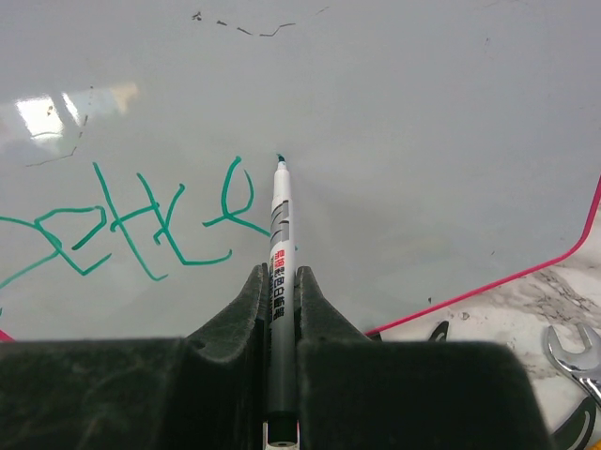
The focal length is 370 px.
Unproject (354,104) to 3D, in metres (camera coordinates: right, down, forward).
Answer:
(0.027, -0.065, 0.193)

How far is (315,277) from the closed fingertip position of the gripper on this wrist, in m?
0.11

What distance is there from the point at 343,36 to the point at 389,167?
3.13 inches

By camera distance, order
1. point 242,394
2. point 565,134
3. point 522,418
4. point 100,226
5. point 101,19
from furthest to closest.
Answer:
1. point 565,134
2. point 100,226
3. point 101,19
4. point 242,394
5. point 522,418

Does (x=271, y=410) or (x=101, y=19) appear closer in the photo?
(x=271, y=410)

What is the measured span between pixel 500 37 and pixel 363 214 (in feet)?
0.39

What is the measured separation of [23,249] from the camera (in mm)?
195

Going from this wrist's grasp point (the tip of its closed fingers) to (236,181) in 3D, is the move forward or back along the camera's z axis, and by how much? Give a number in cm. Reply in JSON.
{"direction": "forward", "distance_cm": 5.4}

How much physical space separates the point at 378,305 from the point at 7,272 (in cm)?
24.6

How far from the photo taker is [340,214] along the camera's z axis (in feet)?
0.76

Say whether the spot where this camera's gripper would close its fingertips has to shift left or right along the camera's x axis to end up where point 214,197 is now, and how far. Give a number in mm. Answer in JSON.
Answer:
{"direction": "left", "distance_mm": 44}

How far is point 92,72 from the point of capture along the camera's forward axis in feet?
0.52

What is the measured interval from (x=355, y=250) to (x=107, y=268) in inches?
6.13

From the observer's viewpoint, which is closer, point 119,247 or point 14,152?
point 14,152

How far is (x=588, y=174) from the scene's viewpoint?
268 mm

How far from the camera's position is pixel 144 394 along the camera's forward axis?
0.03 meters

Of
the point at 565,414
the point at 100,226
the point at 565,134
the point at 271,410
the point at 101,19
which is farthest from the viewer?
the point at 565,414

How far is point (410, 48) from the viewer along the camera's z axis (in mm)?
182

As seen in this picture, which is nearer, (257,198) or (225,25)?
(225,25)

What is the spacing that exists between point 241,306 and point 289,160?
0.12 meters

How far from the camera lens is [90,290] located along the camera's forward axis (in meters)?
0.22

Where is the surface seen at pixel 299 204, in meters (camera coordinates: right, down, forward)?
(-0.003, -0.014, 0.221)

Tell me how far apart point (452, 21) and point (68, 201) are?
213 mm

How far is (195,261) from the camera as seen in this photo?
227 millimetres

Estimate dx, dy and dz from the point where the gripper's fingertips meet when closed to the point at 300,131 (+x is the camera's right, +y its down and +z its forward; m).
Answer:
(0.004, -0.070, 0.046)

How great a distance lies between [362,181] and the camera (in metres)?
0.22

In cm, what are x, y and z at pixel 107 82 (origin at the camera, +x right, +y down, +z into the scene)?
(-8.7, -6.5, 16.1)
